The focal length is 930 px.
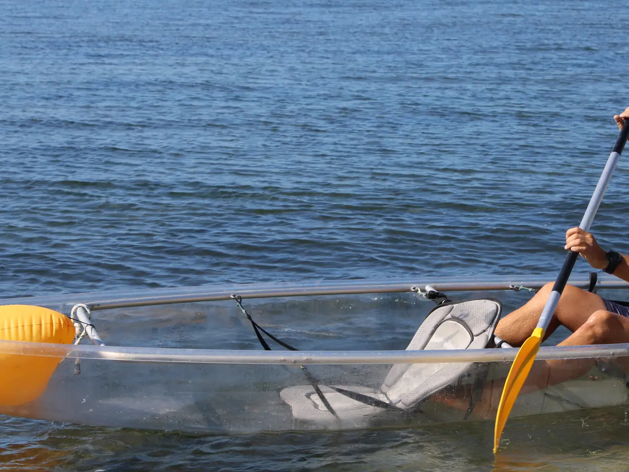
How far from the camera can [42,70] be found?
56.2 feet

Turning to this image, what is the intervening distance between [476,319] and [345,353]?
78 centimetres

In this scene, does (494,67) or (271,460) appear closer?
(271,460)

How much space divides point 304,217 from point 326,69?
9.44 meters

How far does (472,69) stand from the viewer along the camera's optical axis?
16.9 m

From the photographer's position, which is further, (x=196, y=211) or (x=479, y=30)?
(x=479, y=30)

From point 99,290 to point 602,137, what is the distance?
703 centimetres

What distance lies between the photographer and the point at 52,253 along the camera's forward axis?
7.37m

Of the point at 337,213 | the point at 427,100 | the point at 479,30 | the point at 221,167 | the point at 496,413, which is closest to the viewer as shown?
the point at 496,413

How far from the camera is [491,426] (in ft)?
14.5

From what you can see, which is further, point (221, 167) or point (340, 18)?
point (340, 18)

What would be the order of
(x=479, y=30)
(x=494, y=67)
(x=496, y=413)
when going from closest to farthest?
(x=496, y=413) → (x=494, y=67) → (x=479, y=30)

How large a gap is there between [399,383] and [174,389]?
1.00 metres

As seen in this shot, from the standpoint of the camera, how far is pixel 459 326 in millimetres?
4543

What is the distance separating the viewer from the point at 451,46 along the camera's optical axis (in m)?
20.6

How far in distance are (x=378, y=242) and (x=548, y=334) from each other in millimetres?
3309

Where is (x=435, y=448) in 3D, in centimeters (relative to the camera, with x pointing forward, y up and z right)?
(431, -99, 56)

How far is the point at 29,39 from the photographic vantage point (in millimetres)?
22407

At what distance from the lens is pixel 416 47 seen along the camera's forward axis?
20567 mm

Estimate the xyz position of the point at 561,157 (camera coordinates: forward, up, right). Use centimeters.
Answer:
(1025, 88, 275)

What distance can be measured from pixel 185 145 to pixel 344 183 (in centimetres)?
256

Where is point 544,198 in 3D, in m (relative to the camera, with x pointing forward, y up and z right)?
(8.71, 0.36, 2.18)

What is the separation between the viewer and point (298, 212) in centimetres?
842
